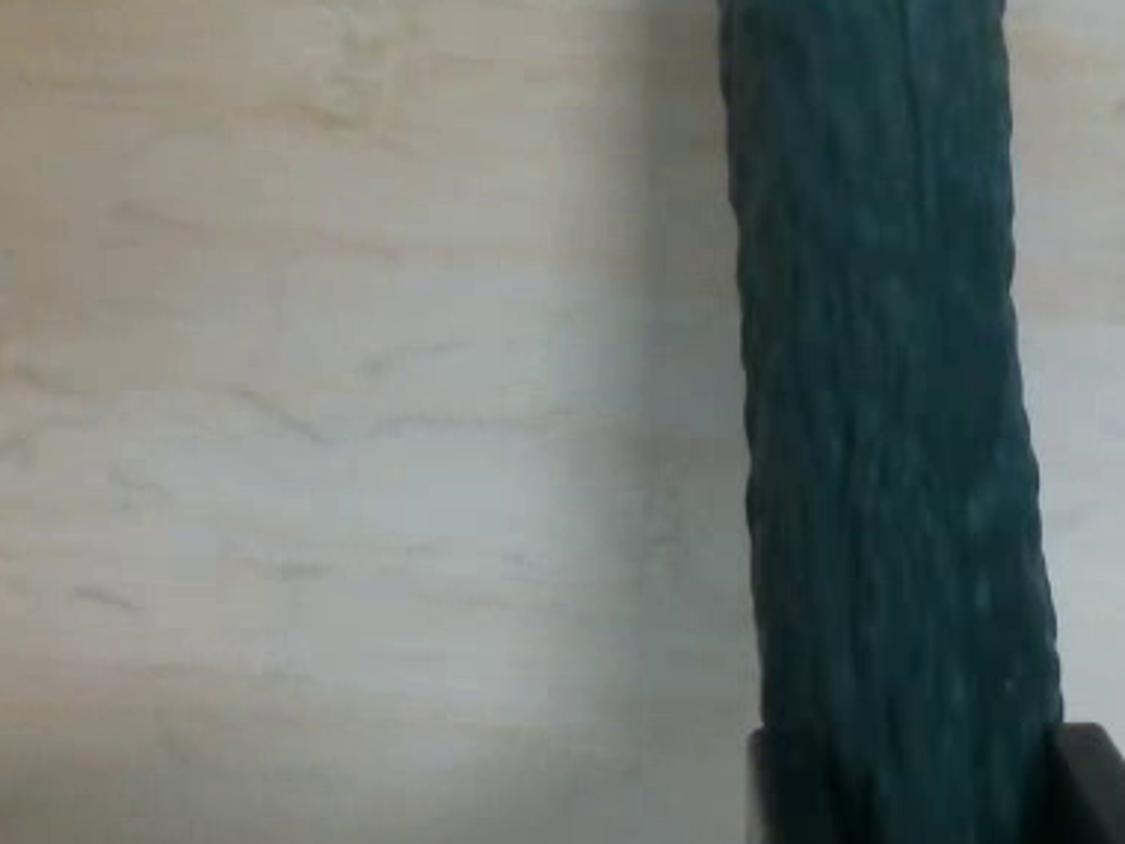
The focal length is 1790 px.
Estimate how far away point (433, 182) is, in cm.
28.6
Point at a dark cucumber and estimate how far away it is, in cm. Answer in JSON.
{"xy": [901, 596], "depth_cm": 19.0}
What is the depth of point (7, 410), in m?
0.278
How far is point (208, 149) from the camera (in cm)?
28.7
